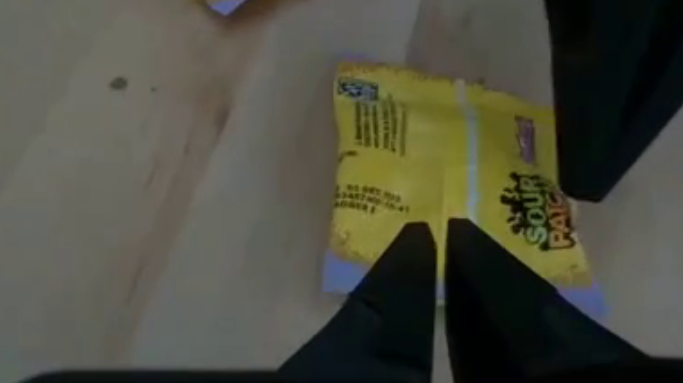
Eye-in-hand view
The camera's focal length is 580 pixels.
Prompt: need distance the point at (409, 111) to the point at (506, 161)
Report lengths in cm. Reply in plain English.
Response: I'd say 3.1 cm.

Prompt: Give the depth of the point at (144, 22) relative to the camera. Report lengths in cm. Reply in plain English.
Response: Maybe 17.9 cm.

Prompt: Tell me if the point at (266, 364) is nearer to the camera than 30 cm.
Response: yep

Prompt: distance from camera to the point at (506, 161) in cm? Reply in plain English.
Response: Roughly 16.2 cm from the viewpoint.

